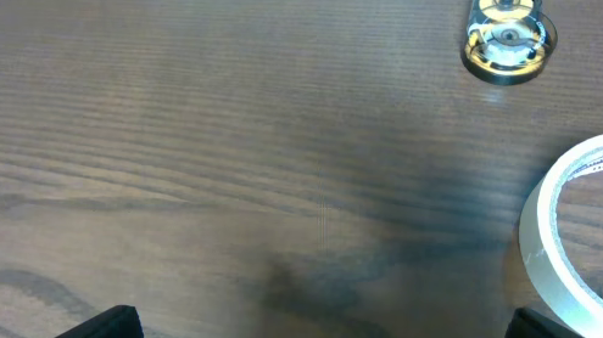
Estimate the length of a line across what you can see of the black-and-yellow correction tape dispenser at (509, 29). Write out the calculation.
Real span ≈ 4.8 cm
Opposite edges: (468, 20), (555, 40)
Span in the image = √((555 − 468)² + (40 − 20)²) = 89 px
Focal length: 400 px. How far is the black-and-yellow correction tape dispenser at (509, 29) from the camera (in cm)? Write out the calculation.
Depth = focal length × real span ÷ span in the image = 400 × 4.8 ÷ 89 = 21.6 cm
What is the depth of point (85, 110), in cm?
24.6
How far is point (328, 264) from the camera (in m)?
0.184
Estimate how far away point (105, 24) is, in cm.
28.0
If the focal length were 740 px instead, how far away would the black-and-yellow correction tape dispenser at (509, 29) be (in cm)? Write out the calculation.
Depth = focal length × real span ÷ span in the image = 740 × 4.8 ÷ 89 = 39.9 cm
